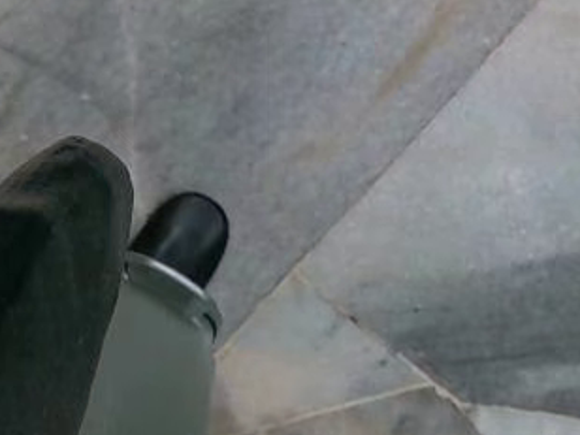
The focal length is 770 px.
### Is the gap between the camera and the spot at column 174, row 10 smaller than 200 cm? Write 1 for yes and 0 for no.
1

### Is the gap between the camera and the spot at column 481, row 4 smaller than 100 cm? Write 1 for yes and 0 for no.
1

### Is the gap between the camera and the spot at column 138, row 132 smaller than 100 cm? Write 1 for yes and 0 for no.
1

### Is the gap between the camera and the spot at column 17, row 223 smaller than 10 cm? Write 1 for yes and 0 for no.
1

